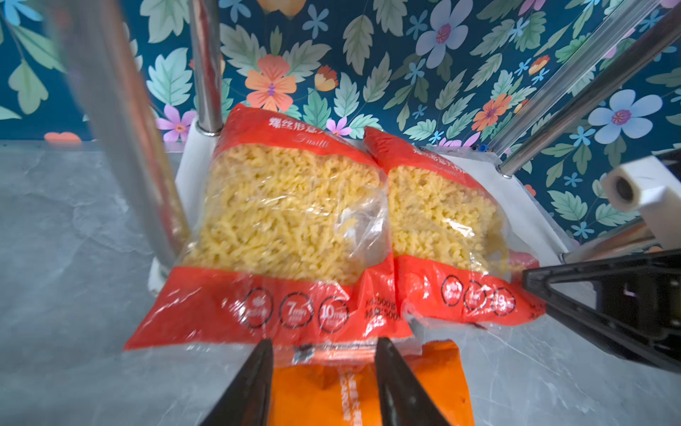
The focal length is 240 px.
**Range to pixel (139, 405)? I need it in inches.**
around 7.1 inches

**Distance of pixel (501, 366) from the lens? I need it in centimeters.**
around 28.8 centimeters

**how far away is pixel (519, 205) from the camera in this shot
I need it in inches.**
around 14.8 inches

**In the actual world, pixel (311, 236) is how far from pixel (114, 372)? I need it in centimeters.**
around 18.6 centimeters

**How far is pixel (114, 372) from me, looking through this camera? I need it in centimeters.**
around 18.6 centimeters

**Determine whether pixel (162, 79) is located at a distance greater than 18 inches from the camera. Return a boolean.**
false

